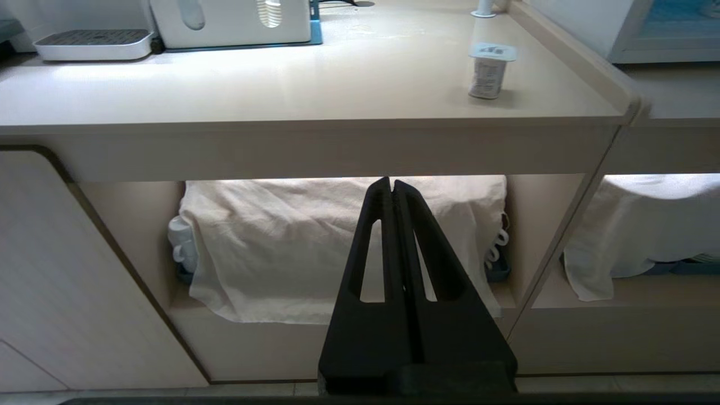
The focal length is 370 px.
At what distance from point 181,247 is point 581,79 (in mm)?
825

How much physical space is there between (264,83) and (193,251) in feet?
1.42

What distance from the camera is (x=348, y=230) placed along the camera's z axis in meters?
0.80

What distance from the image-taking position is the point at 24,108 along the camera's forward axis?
20.58 inches

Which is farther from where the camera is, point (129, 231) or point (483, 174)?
point (129, 231)

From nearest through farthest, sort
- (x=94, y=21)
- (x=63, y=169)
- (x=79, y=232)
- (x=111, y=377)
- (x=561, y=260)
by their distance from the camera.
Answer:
(x=63, y=169)
(x=79, y=232)
(x=94, y=21)
(x=561, y=260)
(x=111, y=377)

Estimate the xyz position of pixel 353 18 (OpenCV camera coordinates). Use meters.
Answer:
(-0.014, -0.438, 0.849)

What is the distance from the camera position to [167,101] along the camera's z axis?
53.7cm

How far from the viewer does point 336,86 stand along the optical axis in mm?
568

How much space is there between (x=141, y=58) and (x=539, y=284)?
0.90 meters

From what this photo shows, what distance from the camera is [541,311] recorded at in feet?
2.79

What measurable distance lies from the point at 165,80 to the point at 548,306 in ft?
2.97

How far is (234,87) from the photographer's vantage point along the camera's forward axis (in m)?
0.57

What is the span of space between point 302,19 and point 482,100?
0.38 metres

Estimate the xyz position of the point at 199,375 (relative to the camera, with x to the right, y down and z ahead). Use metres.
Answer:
(-0.444, 0.468, 1.016)

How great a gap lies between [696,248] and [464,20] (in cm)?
74.6

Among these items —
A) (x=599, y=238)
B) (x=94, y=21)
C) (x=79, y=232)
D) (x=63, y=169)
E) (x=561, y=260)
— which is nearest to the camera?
(x=63, y=169)

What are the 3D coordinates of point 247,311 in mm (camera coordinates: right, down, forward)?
(-255, 237, 834)

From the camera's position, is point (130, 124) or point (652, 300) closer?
point (130, 124)

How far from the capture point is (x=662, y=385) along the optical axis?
1.08 m

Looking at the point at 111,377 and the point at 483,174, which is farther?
the point at 111,377

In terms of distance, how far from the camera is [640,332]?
92.4cm

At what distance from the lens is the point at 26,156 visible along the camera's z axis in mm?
512
